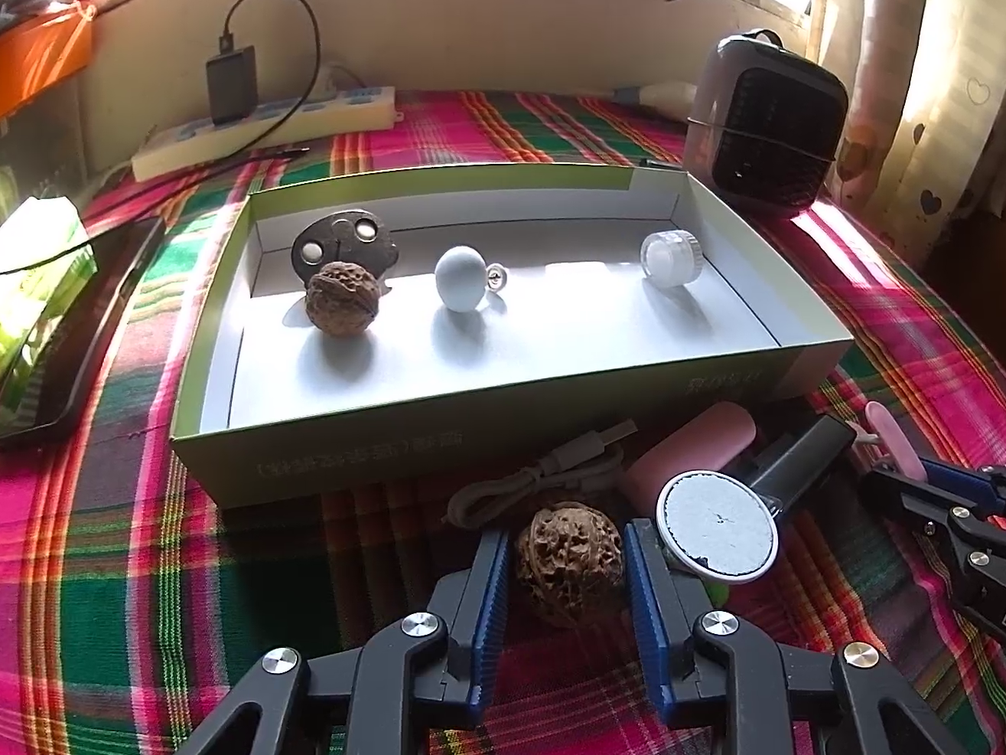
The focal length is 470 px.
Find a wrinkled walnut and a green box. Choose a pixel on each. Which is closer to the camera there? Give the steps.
Wrinkled walnut: at (569, 568), depth ≈ 10.0 cm
Green box: at (429, 361), depth ≈ 16.7 cm
Compare the depths: 10.0 < 16.7
Answer: wrinkled walnut
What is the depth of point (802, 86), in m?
0.23
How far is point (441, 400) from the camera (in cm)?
11.3
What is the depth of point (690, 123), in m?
0.28
